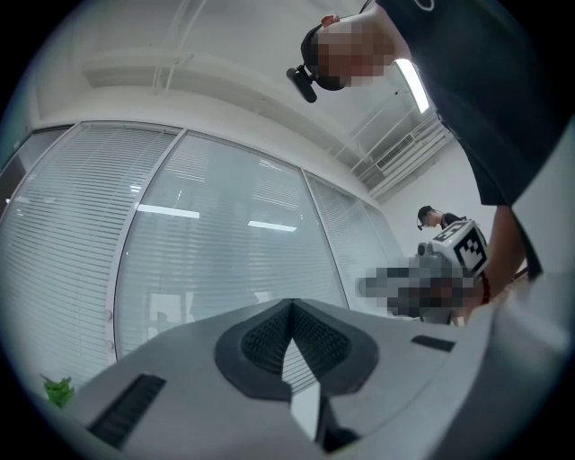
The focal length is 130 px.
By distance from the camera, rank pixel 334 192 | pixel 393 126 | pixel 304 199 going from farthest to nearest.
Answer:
pixel 393 126
pixel 334 192
pixel 304 199

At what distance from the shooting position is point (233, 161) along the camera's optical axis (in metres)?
0.834

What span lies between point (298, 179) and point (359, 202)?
1191mm

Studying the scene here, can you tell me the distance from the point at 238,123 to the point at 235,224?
117.5 centimetres

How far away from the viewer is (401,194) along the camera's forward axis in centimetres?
247.1

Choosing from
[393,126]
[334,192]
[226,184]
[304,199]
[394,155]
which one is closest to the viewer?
[226,184]

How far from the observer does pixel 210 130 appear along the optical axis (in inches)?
33.84

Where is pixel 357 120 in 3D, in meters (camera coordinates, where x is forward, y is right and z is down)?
(1.908, 1.239, -1.962)

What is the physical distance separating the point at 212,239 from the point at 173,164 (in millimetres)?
498

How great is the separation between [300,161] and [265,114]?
1.207 metres

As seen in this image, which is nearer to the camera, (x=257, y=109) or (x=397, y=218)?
(x=257, y=109)

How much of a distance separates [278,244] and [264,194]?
1.134ft

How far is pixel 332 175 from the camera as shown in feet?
5.626

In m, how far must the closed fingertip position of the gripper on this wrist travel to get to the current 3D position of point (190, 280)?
0.497

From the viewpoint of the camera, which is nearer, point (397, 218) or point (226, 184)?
point (226, 184)

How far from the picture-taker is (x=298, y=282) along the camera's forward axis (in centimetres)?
67.3

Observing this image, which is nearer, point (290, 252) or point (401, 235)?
point (290, 252)

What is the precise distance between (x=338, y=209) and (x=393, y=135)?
2555mm

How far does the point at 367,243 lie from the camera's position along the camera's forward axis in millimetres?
1374

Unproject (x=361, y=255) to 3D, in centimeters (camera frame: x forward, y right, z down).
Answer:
(118.0, 69.1, 25.1)

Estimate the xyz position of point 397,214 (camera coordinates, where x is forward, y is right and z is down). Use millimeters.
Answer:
(2496, 2388, -327)

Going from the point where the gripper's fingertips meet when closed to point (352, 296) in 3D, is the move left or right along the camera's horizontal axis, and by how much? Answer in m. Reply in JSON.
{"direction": "right", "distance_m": 0.443}

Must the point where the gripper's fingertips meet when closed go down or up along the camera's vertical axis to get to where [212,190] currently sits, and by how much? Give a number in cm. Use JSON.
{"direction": "up", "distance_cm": 26.1}

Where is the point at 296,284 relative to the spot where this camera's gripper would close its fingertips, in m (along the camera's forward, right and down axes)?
(0.552, 0.035, 0.229)

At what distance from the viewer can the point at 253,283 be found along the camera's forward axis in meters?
0.549

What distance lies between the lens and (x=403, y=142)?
1.982 m

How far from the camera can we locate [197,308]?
384 mm
